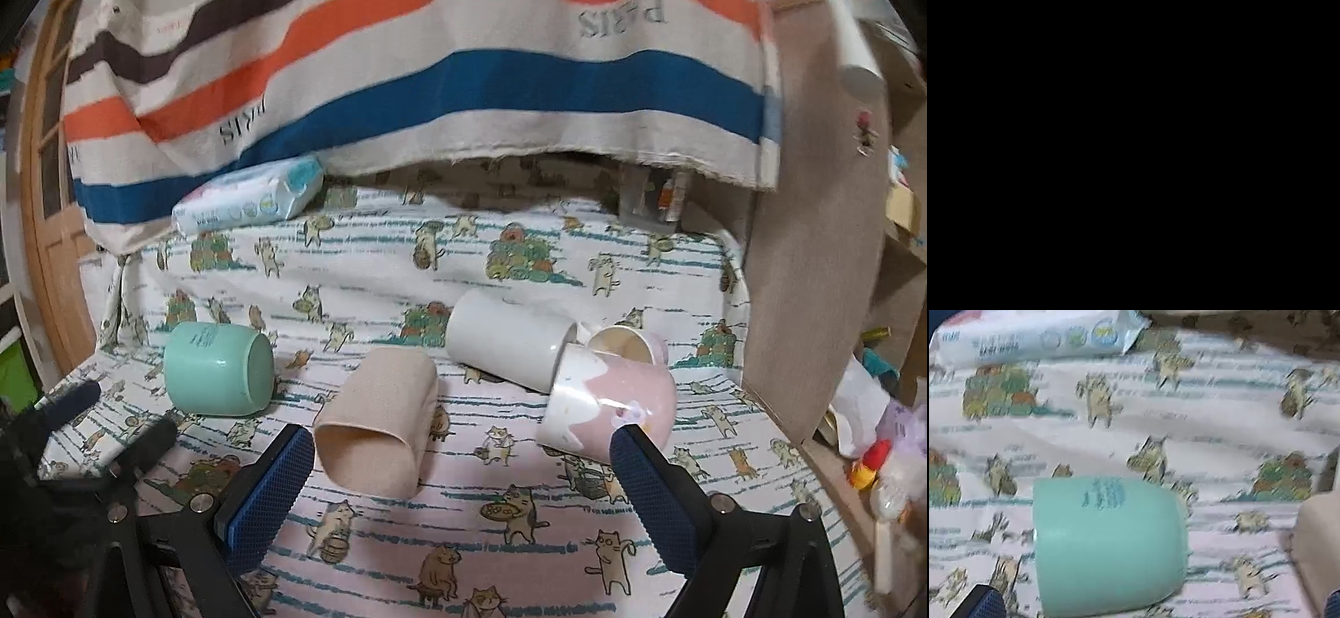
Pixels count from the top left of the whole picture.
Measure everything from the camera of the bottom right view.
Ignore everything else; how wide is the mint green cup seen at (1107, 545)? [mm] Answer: 89
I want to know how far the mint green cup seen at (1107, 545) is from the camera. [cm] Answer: 20.4
